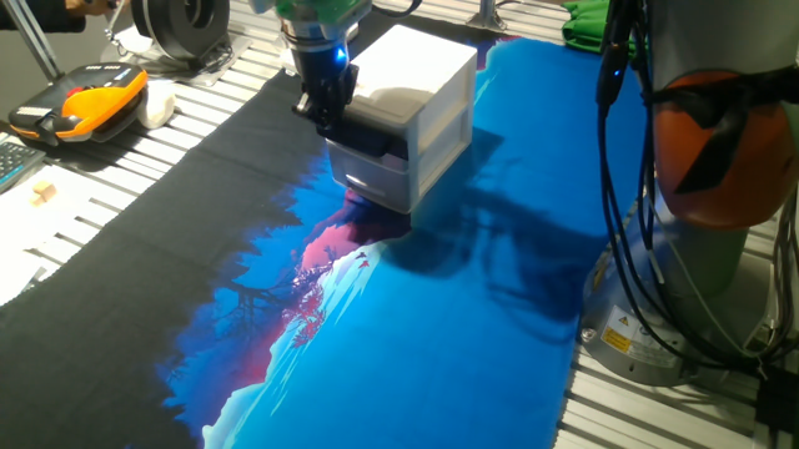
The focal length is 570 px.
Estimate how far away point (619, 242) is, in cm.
71.3
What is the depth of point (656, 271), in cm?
66.3
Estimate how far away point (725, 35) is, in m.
0.450
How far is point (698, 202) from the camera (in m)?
0.505
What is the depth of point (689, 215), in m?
0.518
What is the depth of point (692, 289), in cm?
64.7
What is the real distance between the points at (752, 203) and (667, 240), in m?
0.183
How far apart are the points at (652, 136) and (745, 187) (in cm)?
9.2
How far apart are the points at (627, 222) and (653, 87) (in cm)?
23.3
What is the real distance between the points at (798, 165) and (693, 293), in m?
0.220
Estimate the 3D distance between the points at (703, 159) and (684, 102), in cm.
5.0
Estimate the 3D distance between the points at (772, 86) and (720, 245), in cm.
14.7
